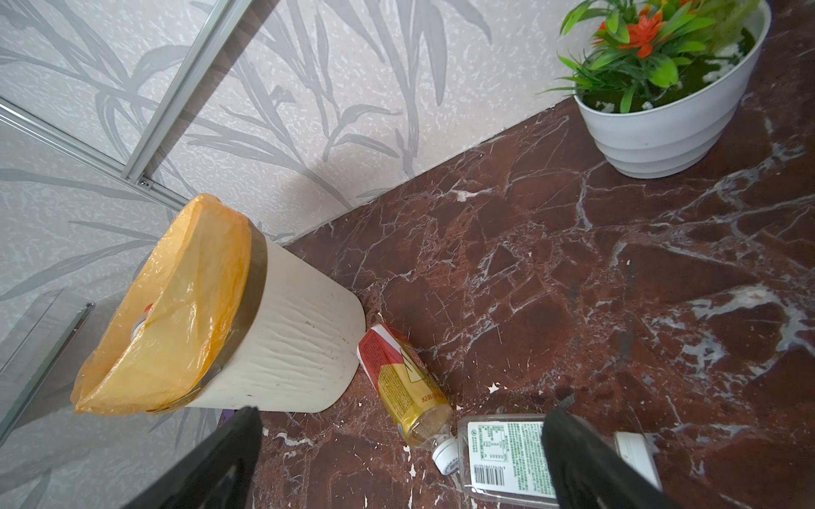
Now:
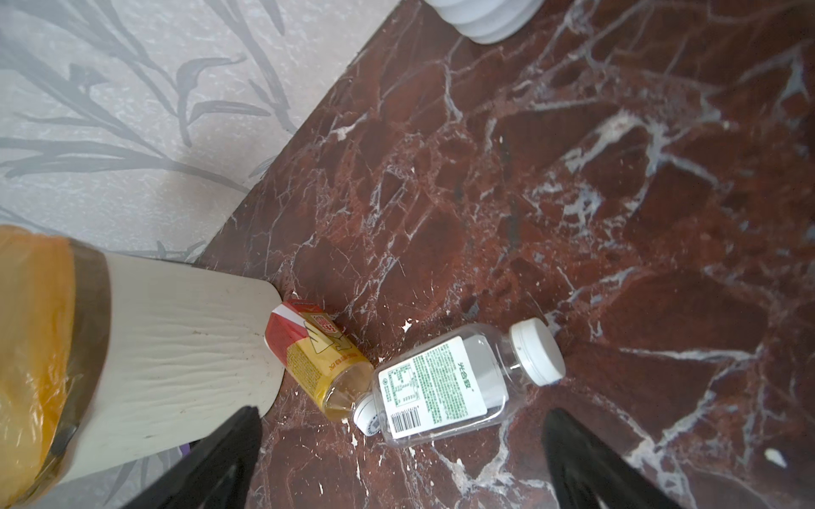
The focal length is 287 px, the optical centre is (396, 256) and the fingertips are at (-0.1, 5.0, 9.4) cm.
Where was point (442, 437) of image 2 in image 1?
[525, 504]
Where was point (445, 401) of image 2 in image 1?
[535, 474]
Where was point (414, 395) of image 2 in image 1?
[503, 457]
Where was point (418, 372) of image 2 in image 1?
[510, 437]
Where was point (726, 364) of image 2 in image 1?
out of view
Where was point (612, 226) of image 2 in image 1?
[732, 380]
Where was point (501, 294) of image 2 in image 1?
[601, 397]
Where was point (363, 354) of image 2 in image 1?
[445, 397]
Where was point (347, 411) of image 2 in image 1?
[424, 443]
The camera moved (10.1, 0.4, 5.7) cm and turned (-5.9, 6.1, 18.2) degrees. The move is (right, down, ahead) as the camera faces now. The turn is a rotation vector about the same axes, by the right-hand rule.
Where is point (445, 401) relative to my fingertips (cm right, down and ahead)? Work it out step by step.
Same point in image 1: (535, 474)
Lens distortion: small
Corrected for the turn = (535, 474) rotated by (5.9, -6.1, -18.2) degrees = (542, 379)
Parallax in x = 542 - 445 = 97 px
Pixels from centre = 542 - 396 = 146 px
Depth = (focal length · move right - pixels from centre · move ahead) / parallax = (287 · 10.1 - 146 · 5.7) / 97 = (2898.7 - 832.2) / 97 = 2066.5 / 97 = 21.3 cm
Right of the camera ≈ 3.7 cm
Down from the camera ≈ 10.1 cm
From the fingertips = (right, down, depth) - fingertips = (3.7, 10.1, 21.3) - (-0.1, 5.0, 9.4) = (3.8, 5.1, 11.9) cm
Would the fingertips close on that exact spot? no
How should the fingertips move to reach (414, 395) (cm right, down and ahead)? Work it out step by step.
Same point in image 1: (503, 457)
Lens distortion: small
Corrected for the turn = (503, 457) rotated by (5.9, -6.1, -18.2) degrees = (512, 375)
Parallax in x = 512 - 414 = 98 px
Pixels from centre = 512 - 396 = 116 px
Depth = (focal length · move right - pixels from centre · move ahead) / parallax = (287 · 10.1 - 116 · 5.7) / 98 = (2898.7 - 661.2) / 98 = 2237.5 / 98 = 22.8 cm
Right of the camera ≈ 1.4 cm
Down from the camera ≈ 10.5 cm
From the fingertips = (right, down, depth) - fingertips = (1.4, 10.5, 22.8) - (-0.1, 5.0, 9.4) = (1.5, 5.5, 13.4) cm
Would the fingertips close on that exact spot? no
